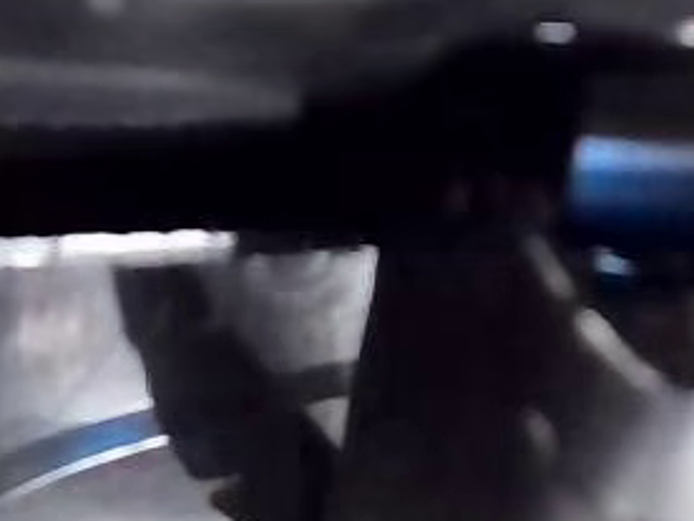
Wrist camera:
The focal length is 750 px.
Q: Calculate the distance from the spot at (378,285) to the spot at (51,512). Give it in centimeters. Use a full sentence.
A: The straight-line distance between the spot at (378,285) and the spot at (51,512) is 9.4 centimeters.
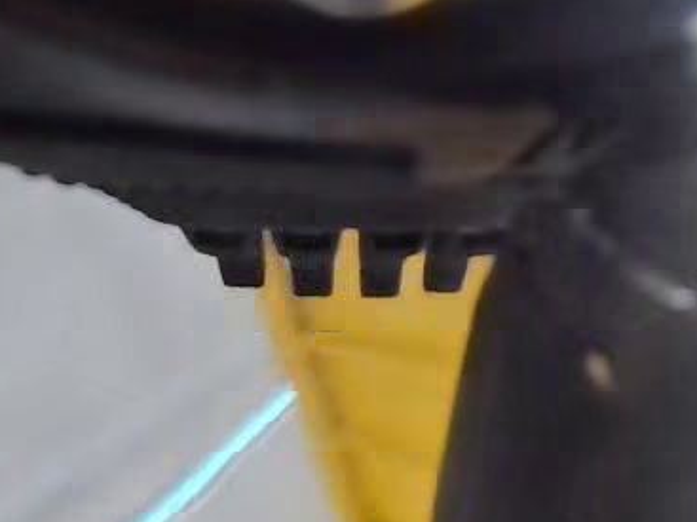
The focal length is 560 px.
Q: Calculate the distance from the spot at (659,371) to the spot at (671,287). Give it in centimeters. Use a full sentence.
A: The straight-line distance between the spot at (659,371) and the spot at (671,287) is 0.7 centimeters.
